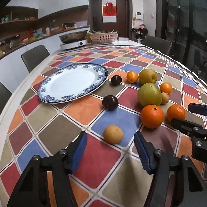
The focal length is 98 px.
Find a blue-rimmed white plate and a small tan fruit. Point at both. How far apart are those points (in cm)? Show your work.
Blue-rimmed white plate: at (73, 83), depth ≈ 25.8 cm
Small tan fruit: at (113, 134), depth ≈ 13.0 cm
Difference across the image ≈ 15.4 cm
Depth difference = 25.8 − 13.0 = 12.8 cm
Straight-line distance = √(difference across the image² + depth difference²) = √(15.4² + 12.8²) = 20.0 cm
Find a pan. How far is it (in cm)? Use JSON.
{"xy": [74, 36], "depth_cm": 58.2}
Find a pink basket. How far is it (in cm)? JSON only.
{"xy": [103, 37], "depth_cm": 62.2}
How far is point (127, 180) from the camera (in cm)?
10.2
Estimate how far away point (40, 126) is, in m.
0.160
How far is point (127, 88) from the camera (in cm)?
23.7
